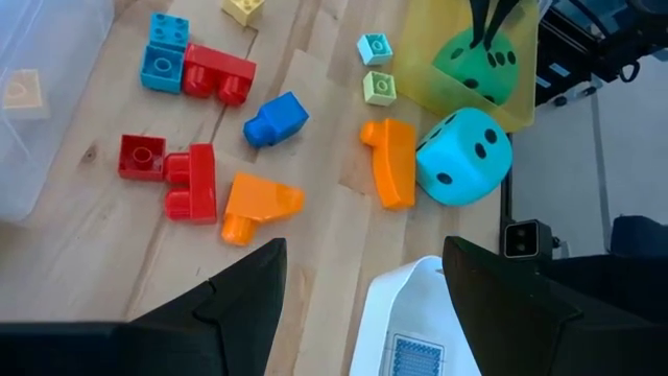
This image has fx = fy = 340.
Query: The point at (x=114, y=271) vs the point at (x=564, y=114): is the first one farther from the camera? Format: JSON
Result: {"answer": false}
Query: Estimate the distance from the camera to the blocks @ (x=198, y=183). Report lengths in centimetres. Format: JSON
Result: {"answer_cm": 27.3}
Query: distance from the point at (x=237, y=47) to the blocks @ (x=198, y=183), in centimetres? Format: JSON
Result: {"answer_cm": 17.0}
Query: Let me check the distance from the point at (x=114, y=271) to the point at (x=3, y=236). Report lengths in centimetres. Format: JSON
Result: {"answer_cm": 7.5}
